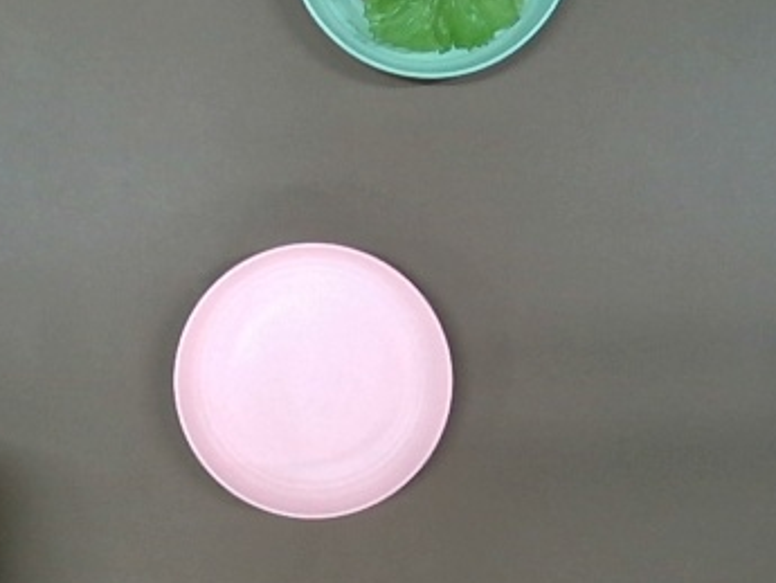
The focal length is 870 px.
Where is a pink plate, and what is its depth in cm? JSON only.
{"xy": [311, 365], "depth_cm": 64.0}
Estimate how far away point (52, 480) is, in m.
0.66
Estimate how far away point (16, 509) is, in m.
0.66
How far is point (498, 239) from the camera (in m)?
0.63
